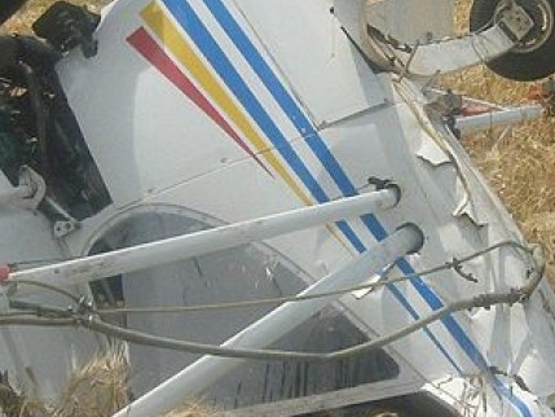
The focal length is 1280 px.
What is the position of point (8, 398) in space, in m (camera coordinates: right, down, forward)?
(-0.58, 0.41, 2.82)

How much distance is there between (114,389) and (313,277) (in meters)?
0.69

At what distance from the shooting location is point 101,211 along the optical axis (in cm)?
375

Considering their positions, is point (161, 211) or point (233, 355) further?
point (161, 211)

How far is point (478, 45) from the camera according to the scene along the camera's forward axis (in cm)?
408

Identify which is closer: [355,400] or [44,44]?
[355,400]

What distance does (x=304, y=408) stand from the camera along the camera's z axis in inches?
130

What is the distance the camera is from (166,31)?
376cm

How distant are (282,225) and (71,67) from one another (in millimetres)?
1123

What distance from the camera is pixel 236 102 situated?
3.60 metres

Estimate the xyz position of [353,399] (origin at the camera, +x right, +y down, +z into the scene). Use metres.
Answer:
(0.20, 0.49, 3.28)

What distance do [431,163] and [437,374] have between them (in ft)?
1.89

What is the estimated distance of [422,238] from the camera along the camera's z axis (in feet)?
11.0

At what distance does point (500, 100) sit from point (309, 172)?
562 cm

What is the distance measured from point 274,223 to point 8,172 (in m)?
1.04

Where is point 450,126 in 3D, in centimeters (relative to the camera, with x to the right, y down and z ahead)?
(56, -27, 413)

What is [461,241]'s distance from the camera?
11.0 ft

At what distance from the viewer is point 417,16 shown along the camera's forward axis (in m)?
4.20

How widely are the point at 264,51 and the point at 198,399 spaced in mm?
1050

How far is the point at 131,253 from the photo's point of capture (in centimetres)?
294

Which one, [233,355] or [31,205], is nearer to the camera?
[233,355]
